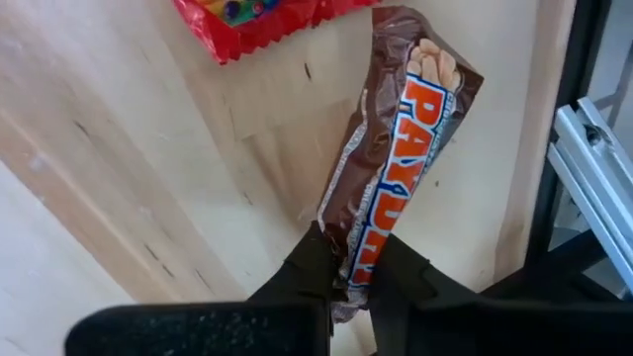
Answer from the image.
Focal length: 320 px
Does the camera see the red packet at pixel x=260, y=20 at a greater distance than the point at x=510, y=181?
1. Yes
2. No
2

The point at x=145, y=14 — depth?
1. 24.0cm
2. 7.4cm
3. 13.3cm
2

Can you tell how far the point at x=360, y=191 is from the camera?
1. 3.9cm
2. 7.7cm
2

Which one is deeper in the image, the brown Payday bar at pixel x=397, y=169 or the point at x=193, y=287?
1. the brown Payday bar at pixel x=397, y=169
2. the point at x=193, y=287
2

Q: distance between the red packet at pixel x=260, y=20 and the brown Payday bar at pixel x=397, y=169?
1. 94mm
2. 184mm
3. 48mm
3

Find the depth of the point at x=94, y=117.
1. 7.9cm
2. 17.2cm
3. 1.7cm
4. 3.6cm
1

